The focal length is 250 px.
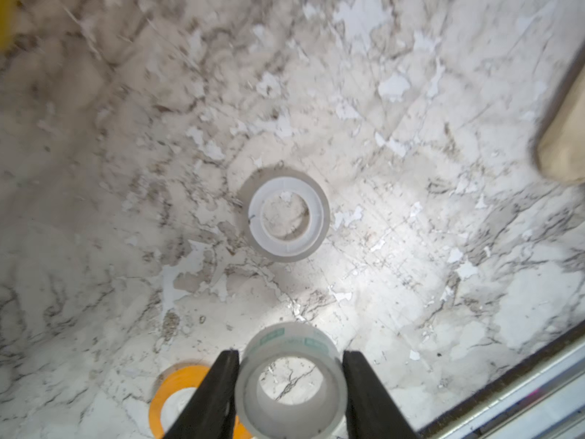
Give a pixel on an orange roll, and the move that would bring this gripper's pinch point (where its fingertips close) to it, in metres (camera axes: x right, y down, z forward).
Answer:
(168,390), offset (-0.074, 0.046, 0.052)

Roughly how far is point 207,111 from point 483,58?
14.8 cm

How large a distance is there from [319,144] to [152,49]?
3.79 inches

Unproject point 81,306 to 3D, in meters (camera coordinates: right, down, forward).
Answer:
(-0.125, 0.048, 0.142)

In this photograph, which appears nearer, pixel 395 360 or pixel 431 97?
pixel 431 97

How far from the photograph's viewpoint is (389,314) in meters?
0.151

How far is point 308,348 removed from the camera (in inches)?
3.07

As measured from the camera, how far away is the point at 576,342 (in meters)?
0.158

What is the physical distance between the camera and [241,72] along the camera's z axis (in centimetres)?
12.9

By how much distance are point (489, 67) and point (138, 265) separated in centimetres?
21.8

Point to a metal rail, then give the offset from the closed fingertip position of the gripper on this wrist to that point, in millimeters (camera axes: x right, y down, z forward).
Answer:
[561,380], offset (176, 45, 66)

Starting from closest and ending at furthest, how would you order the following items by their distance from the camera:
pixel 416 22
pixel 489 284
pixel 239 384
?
pixel 239 384 < pixel 416 22 < pixel 489 284

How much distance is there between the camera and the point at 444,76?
133 mm

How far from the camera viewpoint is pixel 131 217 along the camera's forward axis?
0.136 m

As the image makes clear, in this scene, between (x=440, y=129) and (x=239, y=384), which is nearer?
(x=239, y=384)

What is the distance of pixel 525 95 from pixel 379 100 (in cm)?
8.0

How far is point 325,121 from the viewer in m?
0.134

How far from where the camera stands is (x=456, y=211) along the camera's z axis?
0.473ft

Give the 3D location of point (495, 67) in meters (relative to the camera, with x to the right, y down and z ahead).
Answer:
(0.108, -0.076, 0.134)
